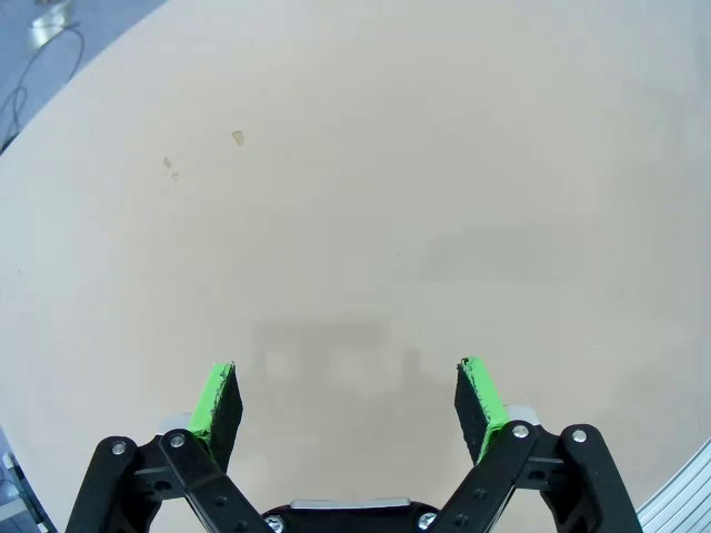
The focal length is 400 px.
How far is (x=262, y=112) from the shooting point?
265 mm

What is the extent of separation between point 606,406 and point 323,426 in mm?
190

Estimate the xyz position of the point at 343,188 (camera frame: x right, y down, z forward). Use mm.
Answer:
(-8, -54, 254)

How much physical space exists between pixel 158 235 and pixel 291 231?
10.1cm

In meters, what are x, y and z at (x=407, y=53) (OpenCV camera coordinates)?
(0.037, -0.157, 0.259)

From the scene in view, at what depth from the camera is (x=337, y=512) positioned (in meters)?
0.075

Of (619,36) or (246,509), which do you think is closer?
(246,509)

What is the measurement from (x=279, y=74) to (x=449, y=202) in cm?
15.4

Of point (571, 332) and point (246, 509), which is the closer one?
point (246, 509)

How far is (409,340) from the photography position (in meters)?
0.242

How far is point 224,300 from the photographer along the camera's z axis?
25.5 cm

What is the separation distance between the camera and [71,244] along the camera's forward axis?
0.896 ft

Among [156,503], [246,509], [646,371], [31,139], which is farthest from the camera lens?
[31,139]

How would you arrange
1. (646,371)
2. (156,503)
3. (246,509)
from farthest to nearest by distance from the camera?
(646,371), (156,503), (246,509)

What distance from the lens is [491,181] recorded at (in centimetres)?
24.5

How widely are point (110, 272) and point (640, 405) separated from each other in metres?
0.399

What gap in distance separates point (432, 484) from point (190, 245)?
0.746ft

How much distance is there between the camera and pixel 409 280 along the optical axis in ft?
0.803

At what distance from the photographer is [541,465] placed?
90 mm

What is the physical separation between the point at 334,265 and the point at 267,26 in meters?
0.201

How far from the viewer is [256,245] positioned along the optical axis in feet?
0.840

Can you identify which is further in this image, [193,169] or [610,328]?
[193,169]

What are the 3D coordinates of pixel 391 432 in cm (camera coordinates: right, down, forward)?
(2.3, 10.1, 23.8)
